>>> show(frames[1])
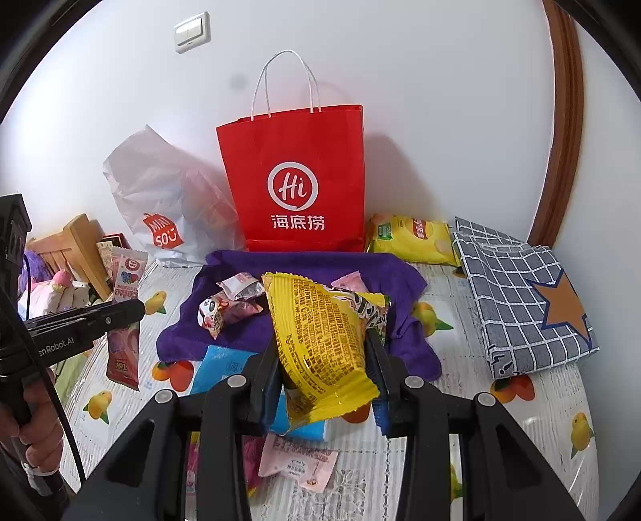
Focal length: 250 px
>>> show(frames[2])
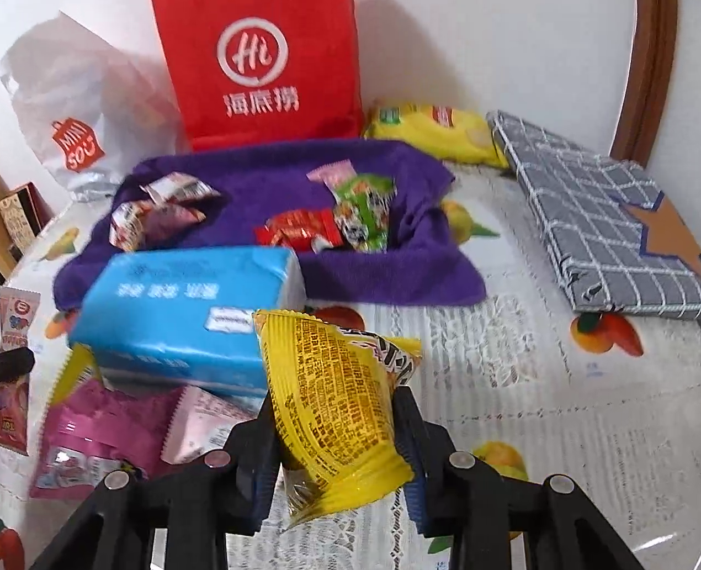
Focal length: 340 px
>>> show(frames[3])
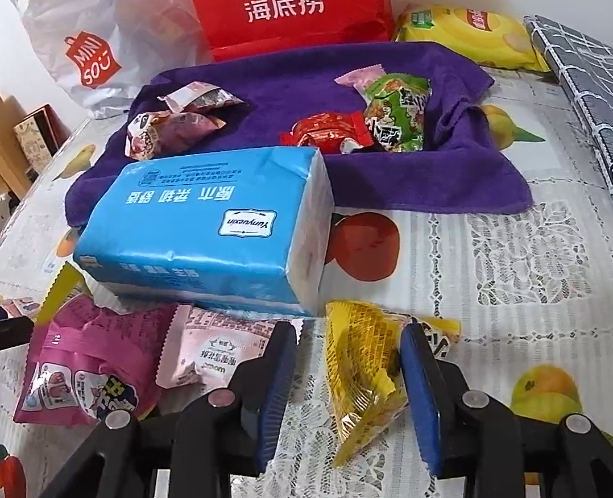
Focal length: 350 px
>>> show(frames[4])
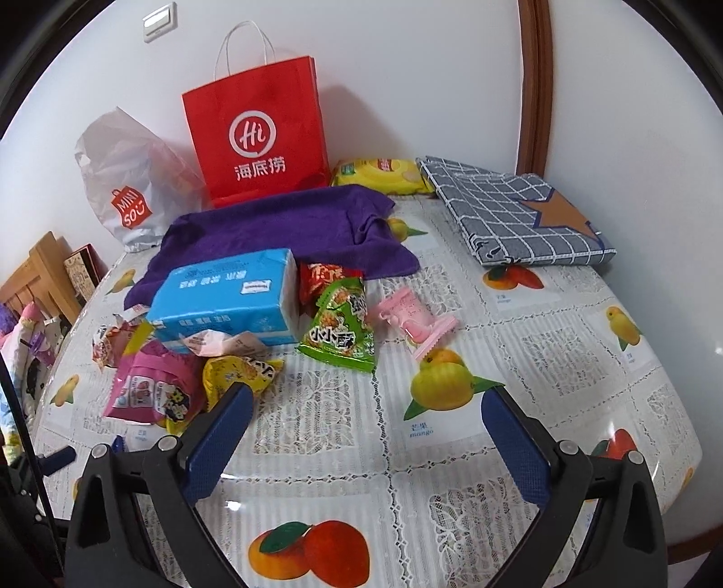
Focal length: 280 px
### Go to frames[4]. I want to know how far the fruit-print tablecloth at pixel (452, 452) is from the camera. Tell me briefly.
17.2 centimetres from the camera.

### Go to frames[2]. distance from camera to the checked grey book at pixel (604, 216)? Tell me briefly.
30.1 centimetres from the camera.

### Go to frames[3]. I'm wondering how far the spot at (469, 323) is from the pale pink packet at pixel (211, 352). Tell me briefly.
About 13.7 centimetres, straight-line.

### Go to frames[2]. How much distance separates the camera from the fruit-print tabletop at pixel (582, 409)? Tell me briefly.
Looks like 18.2 centimetres.

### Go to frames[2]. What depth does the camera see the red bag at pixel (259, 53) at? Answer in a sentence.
I'd estimate 30.6 centimetres.

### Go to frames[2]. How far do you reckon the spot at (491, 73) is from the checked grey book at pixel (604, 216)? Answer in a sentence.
That's roughly 27.1 centimetres.

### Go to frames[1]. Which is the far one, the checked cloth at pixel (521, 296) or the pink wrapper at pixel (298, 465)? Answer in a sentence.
The checked cloth is further.

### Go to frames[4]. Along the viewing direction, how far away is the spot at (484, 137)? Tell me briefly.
Somewhere near 51.0 centimetres.

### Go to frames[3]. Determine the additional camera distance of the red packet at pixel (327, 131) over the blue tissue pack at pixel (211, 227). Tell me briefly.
7.2 centimetres behind.

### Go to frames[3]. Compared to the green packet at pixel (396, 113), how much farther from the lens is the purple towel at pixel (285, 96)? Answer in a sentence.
That's about 12.2 centimetres.

